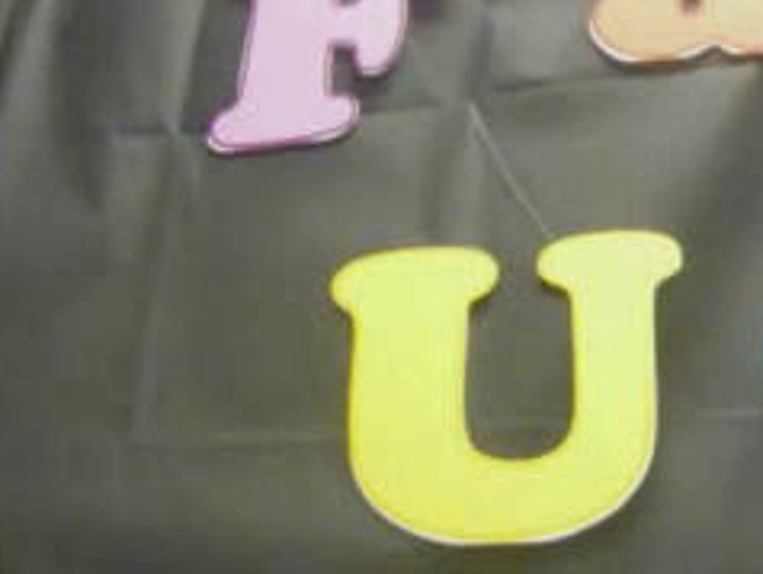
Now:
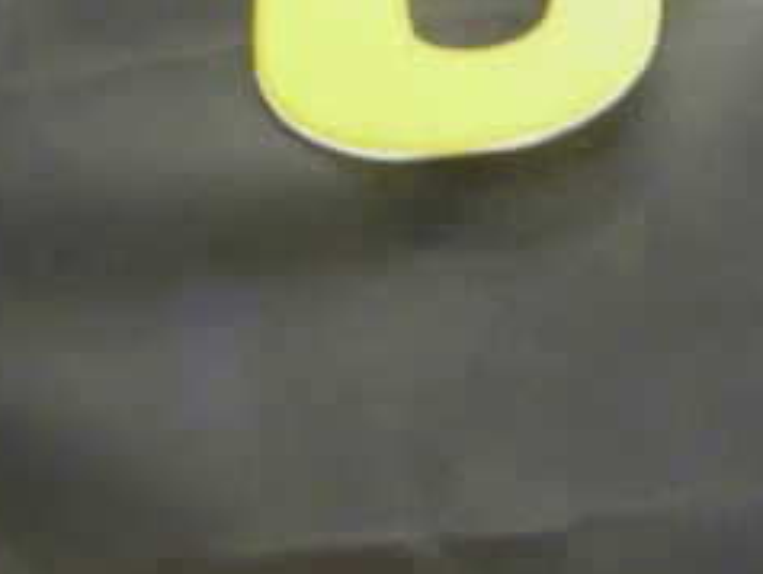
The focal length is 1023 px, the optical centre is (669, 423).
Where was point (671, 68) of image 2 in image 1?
[667, 472]
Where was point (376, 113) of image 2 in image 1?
[441, 508]
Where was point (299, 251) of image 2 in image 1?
out of view
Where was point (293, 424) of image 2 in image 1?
out of view
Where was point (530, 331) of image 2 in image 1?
out of view
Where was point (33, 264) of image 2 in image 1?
out of view
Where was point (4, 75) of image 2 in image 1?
[153, 429]
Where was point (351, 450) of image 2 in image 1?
out of view
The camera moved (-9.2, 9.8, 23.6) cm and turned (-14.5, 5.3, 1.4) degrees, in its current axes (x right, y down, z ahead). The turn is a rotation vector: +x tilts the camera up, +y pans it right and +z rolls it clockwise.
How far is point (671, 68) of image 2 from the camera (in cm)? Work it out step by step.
Same point in image 1: (667, 472)
Lens distortion: too large to triangulate
Depth by eye ≈ 68.7 cm
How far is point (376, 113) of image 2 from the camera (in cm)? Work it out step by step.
Same point in image 1: (441, 508)
Lens distortion: too large to triangulate
Depth by eye ≈ 67.0 cm
